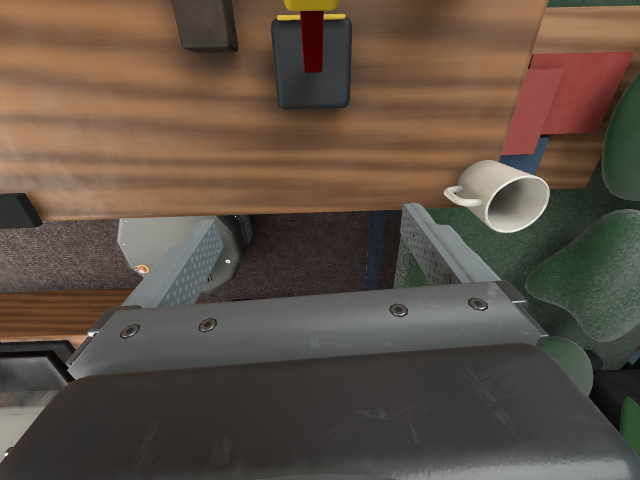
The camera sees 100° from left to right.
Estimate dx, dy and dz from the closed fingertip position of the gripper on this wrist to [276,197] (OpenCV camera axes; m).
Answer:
(-0.072, -0.067, 0.316)

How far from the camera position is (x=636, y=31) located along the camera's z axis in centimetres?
63.5

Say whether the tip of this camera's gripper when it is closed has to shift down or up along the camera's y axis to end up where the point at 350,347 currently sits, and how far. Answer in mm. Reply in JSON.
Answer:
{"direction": "down", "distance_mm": 33}

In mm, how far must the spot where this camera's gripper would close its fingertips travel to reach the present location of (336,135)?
312

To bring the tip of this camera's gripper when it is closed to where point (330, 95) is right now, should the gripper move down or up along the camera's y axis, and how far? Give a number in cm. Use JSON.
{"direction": "up", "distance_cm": 18.4}

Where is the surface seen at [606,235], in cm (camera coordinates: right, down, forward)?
(77.3, -1.2, 72.5)

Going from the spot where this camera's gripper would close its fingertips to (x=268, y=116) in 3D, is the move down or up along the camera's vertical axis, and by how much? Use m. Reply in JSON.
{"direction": "up", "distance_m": 0.181}

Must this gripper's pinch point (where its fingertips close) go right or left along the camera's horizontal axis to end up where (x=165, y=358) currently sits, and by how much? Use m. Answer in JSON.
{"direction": "left", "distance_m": 0.030}

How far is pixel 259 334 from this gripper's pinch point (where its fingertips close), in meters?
0.102

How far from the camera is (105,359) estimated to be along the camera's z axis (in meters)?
0.064

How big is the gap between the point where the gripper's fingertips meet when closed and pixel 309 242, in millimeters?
1250

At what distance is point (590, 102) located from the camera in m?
0.683

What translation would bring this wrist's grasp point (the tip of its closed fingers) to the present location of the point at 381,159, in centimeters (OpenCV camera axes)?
(10.9, -12.7, 28.7)

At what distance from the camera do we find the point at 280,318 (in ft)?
0.233

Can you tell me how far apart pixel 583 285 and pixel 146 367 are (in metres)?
1.110

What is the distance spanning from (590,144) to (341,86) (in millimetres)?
850

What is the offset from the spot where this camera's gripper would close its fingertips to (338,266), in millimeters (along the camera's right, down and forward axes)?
(109, 156, 1332)

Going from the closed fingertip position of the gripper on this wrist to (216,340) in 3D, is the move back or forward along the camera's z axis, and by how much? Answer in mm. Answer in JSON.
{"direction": "back", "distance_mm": 97}

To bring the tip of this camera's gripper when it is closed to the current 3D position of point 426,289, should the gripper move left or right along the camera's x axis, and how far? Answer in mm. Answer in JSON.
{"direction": "right", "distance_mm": 36}

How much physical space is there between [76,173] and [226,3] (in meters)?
0.364
